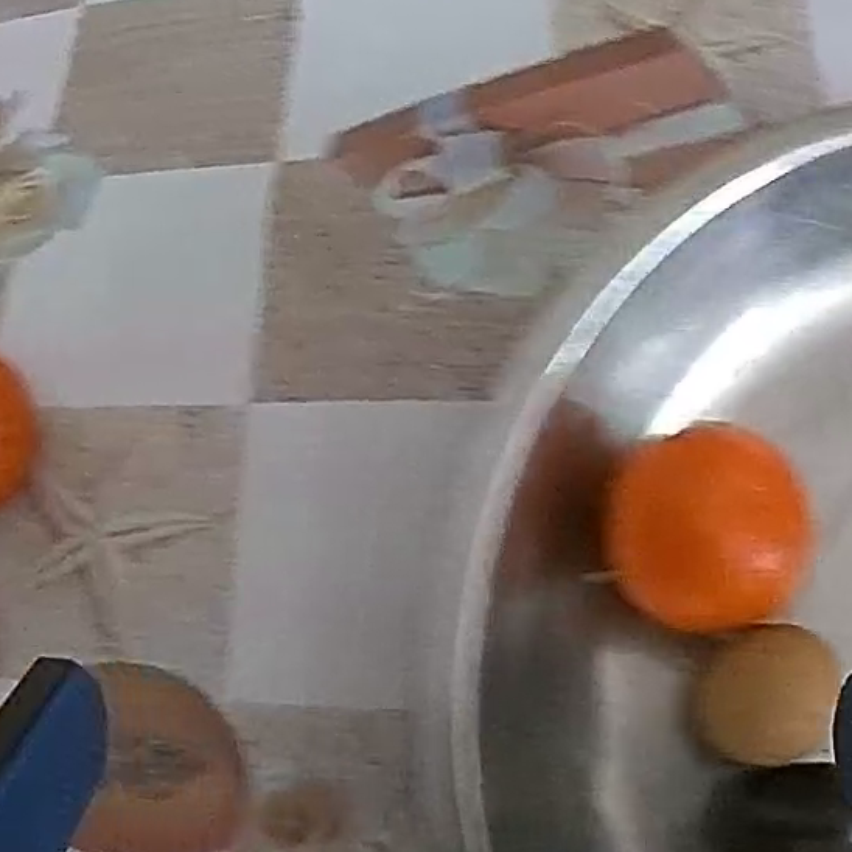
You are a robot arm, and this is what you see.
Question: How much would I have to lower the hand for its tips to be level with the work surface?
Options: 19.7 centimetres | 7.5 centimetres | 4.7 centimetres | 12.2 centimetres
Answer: 4.7 centimetres

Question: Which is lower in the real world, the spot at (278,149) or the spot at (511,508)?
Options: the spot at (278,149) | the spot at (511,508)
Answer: the spot at (278,149)

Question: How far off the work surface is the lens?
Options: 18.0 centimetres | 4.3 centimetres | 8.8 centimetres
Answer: 18.0 centimetres

